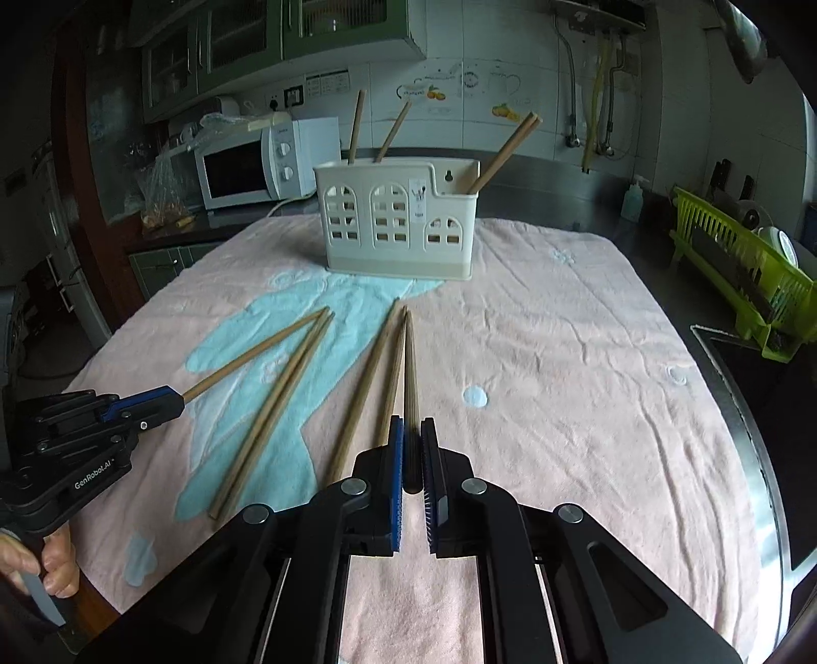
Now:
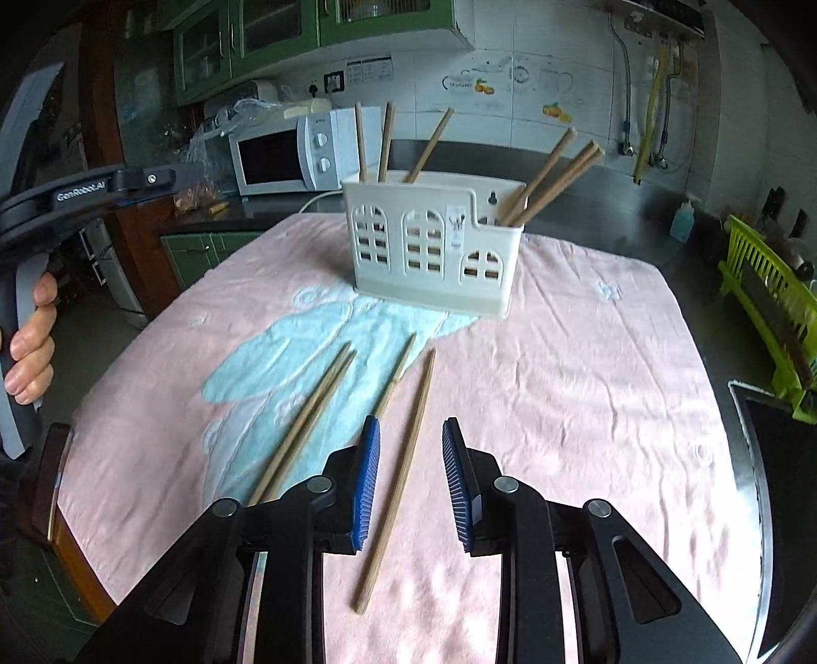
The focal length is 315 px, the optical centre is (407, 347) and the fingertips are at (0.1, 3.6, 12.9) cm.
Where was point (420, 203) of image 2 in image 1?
[386, 179]
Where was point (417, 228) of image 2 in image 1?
[384, 203]
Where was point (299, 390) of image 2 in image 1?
[283, 350]
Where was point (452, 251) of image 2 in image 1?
[416, 220]
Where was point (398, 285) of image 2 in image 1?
[368, 258]
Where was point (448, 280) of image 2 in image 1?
[414, 248]
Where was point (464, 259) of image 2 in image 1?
[428, 227]
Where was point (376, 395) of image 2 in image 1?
[357, 346]
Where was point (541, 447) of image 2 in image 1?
[519, 373]
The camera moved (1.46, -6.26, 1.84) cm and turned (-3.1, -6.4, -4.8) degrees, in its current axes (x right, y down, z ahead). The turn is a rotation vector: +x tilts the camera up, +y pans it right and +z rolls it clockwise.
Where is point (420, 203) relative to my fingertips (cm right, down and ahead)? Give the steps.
Same point in image 1: (386, 179)
Lens distortion: too large to triangulate
Depth: about 28.3 cm
Right of the camera: about 1.3 cm
Down from the camera: about -14.0 cm
Offset = (right, down, depth) - fingertips = (1.3, -14.0, 28.3) - (0.1, 3.6, 12.9) = (1.2, -17.6, 15.4) cm
Between the fingers? no
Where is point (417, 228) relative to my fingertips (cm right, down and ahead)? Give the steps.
Same point in image 1: (384, 203)
Lens distortion: too large to triangulate
Depth: about 30.4 cm
Right of the camera: about 1.1 cm
Down from the camera: about -12.1 cm
Offset = (right, down, depth) - fingertips = (1.1, -12.1, 30.4) - (0.1, 3.6, 12.9) = (1.0, -15.7, 17.5) cm
Between the fingers? no
